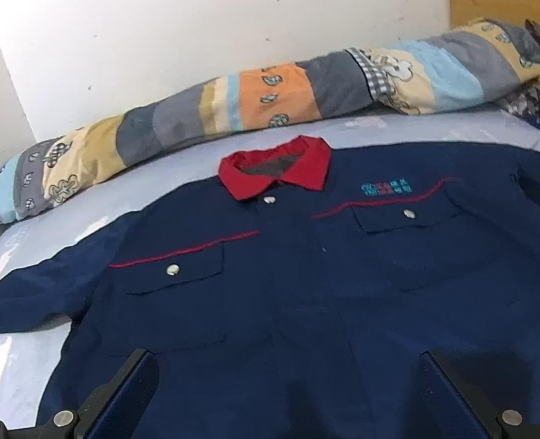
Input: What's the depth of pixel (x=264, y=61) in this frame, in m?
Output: around 1.123 meters
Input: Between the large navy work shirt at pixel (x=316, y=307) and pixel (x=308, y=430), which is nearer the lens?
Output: pixel (x=308, y=430)
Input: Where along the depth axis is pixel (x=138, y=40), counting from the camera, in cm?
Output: around 99.3 centimeters
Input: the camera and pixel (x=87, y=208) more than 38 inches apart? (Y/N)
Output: N
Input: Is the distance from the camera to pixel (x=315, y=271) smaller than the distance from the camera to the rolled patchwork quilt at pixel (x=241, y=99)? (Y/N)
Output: Y
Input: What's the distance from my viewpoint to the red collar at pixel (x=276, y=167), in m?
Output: around 0.486 meters
